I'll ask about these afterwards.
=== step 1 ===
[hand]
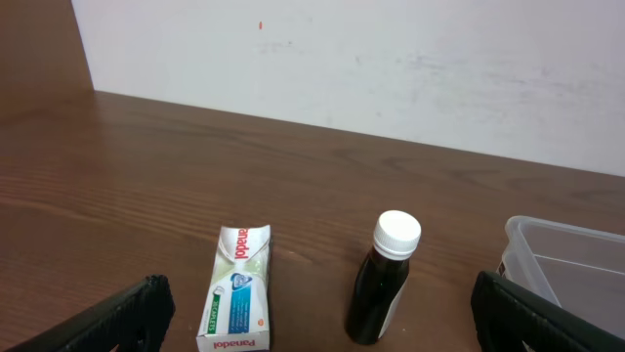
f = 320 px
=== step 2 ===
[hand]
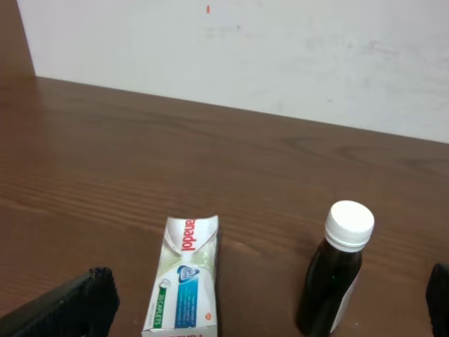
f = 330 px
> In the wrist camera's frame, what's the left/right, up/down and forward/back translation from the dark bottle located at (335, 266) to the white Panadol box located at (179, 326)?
left by 10.6 cm, down by 4.2 cm, forward by 0.4 cm
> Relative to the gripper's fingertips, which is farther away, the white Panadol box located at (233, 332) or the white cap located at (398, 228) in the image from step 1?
the white Panadol box
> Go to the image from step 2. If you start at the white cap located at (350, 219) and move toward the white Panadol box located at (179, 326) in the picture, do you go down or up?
down
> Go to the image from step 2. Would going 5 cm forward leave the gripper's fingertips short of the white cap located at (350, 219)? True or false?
true
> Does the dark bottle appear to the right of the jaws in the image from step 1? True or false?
true
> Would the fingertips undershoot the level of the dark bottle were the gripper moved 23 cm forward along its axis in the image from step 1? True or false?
false
